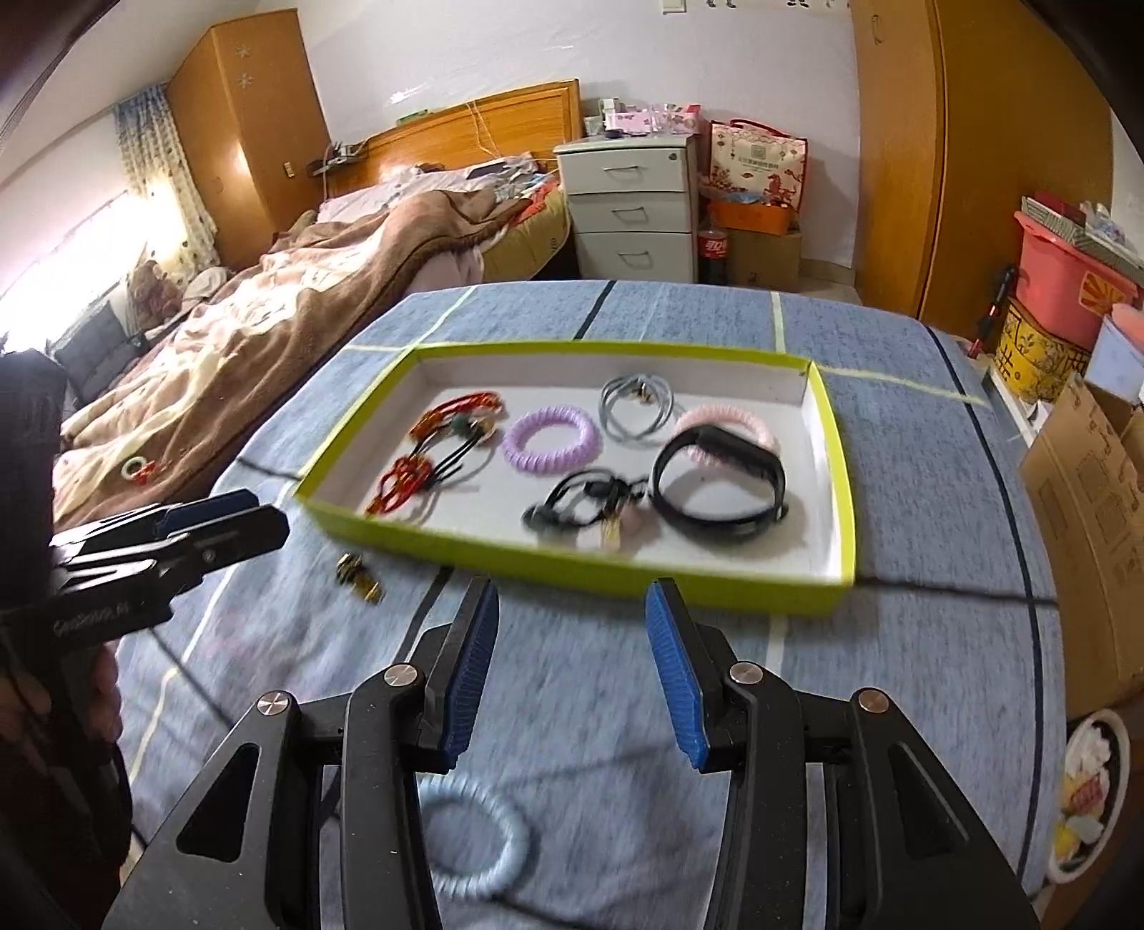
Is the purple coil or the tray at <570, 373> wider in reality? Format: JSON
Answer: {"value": "tray"}
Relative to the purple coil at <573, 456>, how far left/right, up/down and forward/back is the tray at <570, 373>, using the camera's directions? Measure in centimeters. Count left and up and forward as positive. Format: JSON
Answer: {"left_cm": 0.2, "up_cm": 5.8, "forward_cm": 4.8}
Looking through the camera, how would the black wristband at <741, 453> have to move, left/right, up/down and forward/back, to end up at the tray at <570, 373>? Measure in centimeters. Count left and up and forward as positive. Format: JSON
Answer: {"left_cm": 8.0, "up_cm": 5.8, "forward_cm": 8.7}
